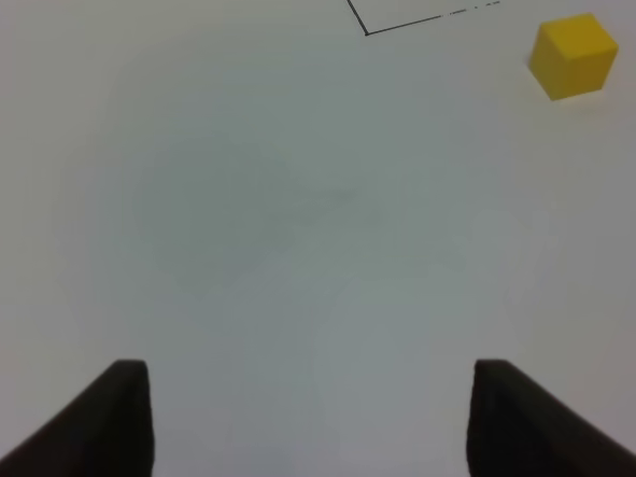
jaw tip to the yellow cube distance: 41.5 centimetres
